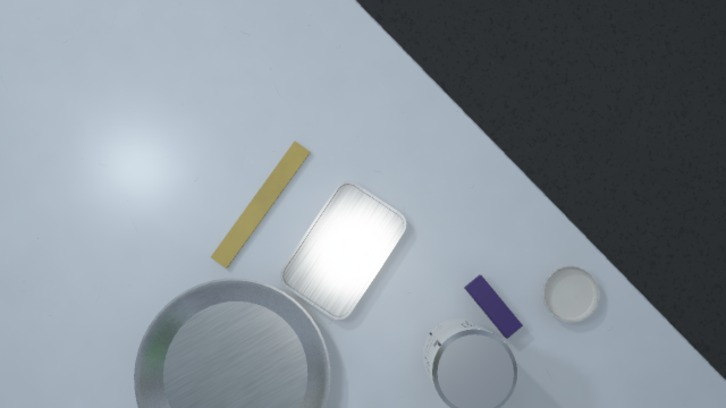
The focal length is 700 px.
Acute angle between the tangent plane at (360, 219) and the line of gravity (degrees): 90
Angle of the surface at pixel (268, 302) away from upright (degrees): 59
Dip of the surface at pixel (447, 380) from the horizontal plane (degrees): 0
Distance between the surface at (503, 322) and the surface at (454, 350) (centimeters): 11.3
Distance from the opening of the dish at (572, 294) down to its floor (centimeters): 0.9
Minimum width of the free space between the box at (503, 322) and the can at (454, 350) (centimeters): 1.1
